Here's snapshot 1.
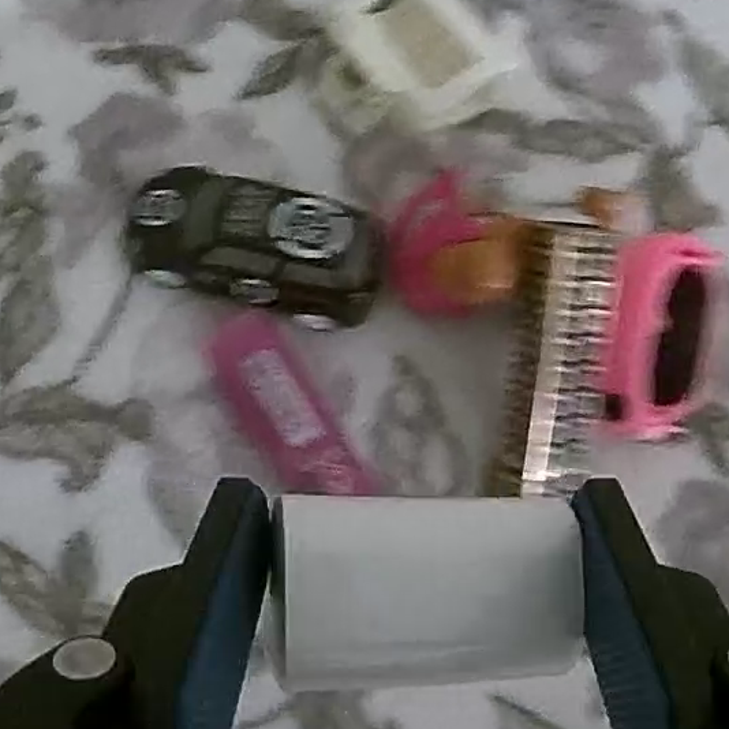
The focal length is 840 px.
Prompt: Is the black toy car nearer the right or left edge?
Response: Left

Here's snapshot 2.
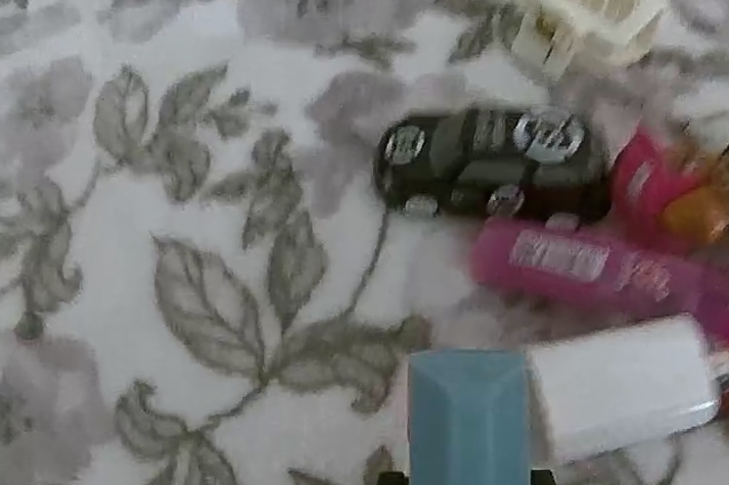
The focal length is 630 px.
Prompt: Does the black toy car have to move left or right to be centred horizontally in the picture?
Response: Left

